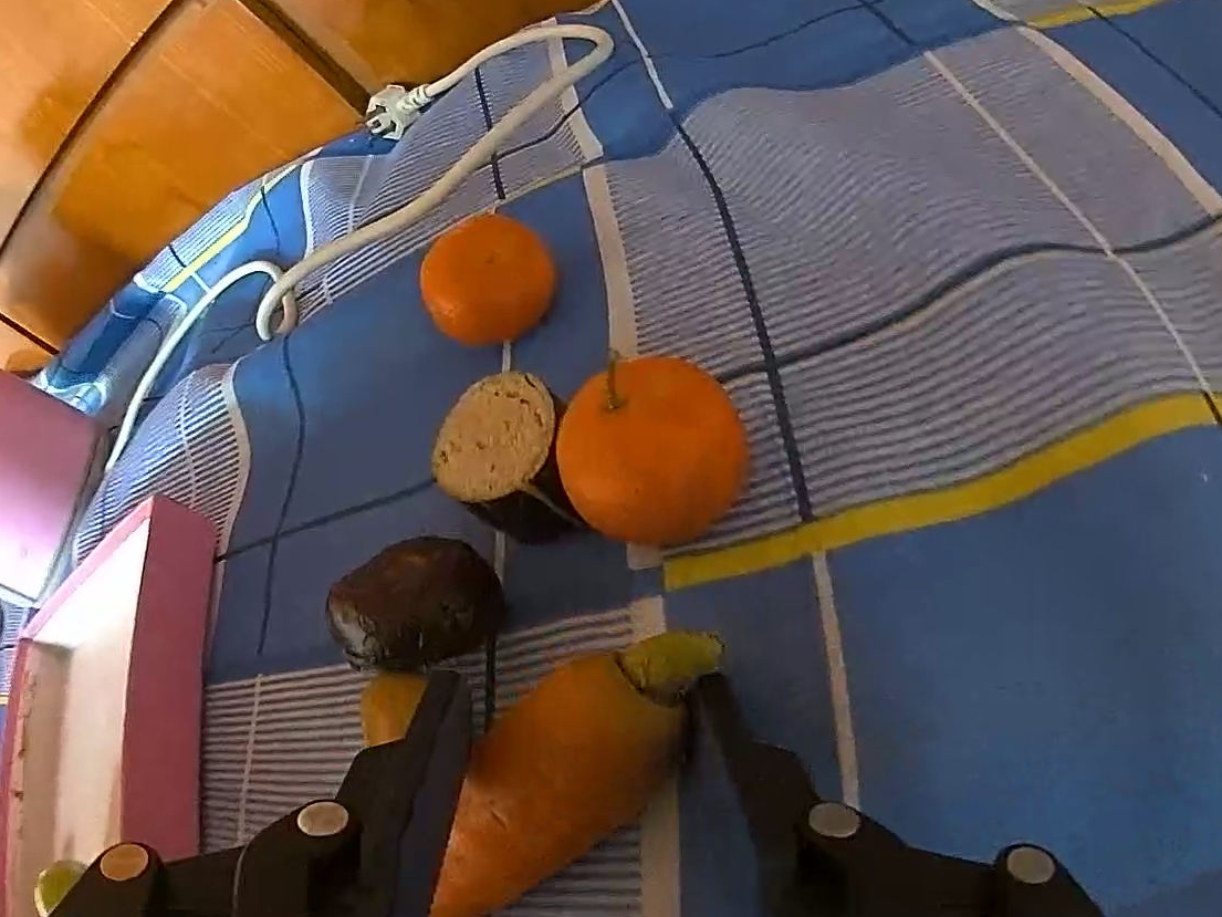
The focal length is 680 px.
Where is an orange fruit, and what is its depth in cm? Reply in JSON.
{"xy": [489, 272], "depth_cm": 18.4}
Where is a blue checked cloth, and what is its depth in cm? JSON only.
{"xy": [1061, 227], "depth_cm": 12.0}
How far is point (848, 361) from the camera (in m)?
0.139
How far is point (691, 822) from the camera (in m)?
0.114
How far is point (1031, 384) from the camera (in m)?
0.112
